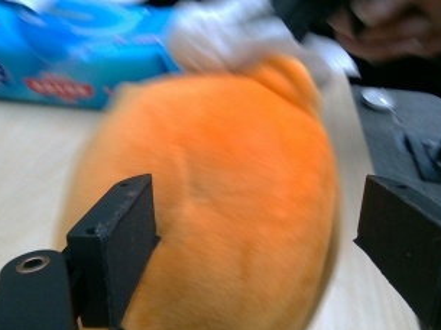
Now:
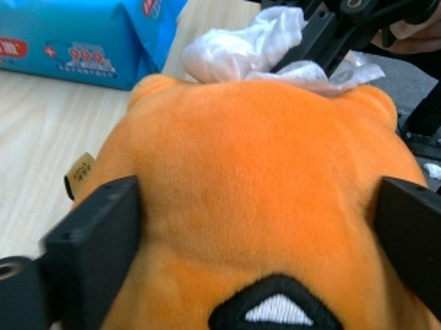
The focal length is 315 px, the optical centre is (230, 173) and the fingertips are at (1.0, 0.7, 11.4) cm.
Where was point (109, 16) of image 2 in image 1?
[149, 62]
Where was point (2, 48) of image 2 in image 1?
[76, 91]
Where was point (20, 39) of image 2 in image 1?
[88, 84]
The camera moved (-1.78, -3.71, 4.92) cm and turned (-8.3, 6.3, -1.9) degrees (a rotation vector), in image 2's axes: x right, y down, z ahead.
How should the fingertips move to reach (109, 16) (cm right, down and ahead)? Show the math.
Match in image 1: (149, 62)
Lens distortion: small
Corrected for the turn = (149, 62) rotated by (8.3, -6.3, 1.9) degrees = (109, -1)
Shift in y = -1 - 16 = -17 px
Pixels from centre = -1 - 173 = -174 px
Depth = (focal length · move down - pixels from centre · move ahead) / shift = (315 · (-3.71) - (-174) · 4.92) / (-17) = (-1168.65 - (-856.08)) / (-17) = -312.57 / (-17) = 18.4 cm
Right of the camera = (x - centre x) · depth / focal length = (109 - 230) · 18.4 / 315 = -7.1 cm
Down from the camera = (y - centre y) · depth / focal length = (16 - 173) · 18.4 / 315 = -9.2 cm
Offset = (right, down, depth) - fingertips = (-7.1, -9.2, 18.4) - (1.0, 0.7, 11.4) = (-8.1, -9.9, 7.0) cm
Between the fingers? no
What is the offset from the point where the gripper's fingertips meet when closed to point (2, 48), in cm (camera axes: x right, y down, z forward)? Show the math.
Match in image 1: (76, 91)
Lens distortion: small
Corrected for the turn = (76, 91) rotated by (8.3, -6.3, 1.9) degrees = (24, 26)
Shift in x = 24 - 2 = 22 px
Pixels from centre = 24 - 230 = -206 px
Depth = (focal length · move right - pixels from centre · move ahead) / shift = (315 · (-1.78) - (-206) · 4.92) / 22 = (-560.7 - (-1013.52)) / 22 = 452.82 / 22 = 20.6 cm
Right of the camera ≈ -15.0 cm
Down from the camera ≈ -8.3 cm
Offset = (right, down, depth) - fingertips = (-15.0, -8.3, 20.6) - (1.0, 0.7, 11.4) = (-16.0, -9.0, 9.2) cm
Between the fingers? no
